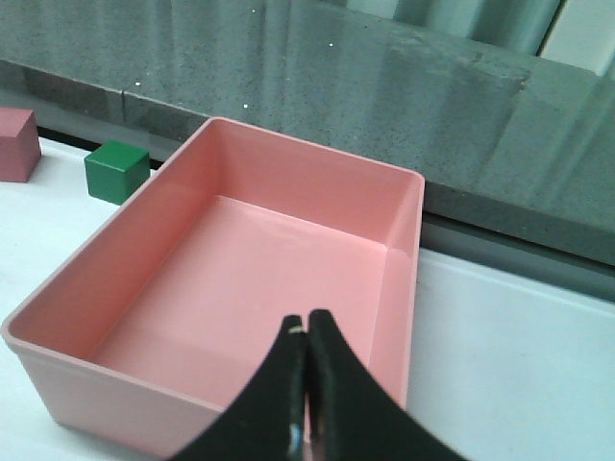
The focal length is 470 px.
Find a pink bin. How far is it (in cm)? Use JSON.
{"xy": [259, 226], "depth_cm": 53.5}
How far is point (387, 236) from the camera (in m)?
0.546
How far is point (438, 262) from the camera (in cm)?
55.1
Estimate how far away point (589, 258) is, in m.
0.534
